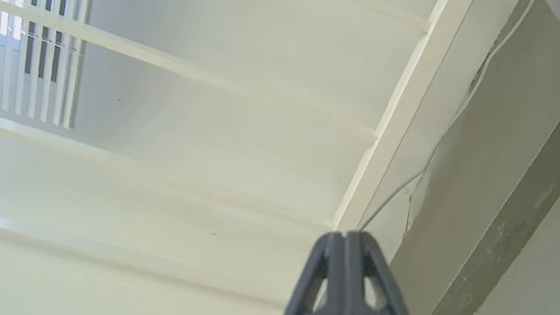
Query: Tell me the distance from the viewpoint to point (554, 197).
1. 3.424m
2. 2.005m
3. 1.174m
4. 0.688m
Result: 4.
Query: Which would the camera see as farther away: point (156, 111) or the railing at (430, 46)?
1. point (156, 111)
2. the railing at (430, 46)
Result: 1.
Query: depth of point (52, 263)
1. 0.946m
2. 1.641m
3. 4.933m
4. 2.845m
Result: 1.
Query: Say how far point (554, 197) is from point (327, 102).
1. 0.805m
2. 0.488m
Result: 2.
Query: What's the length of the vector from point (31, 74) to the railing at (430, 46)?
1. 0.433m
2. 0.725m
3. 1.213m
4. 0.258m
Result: 2.
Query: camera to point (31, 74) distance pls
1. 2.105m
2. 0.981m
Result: 2.
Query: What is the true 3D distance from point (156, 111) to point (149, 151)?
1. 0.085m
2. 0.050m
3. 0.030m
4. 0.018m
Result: 1.
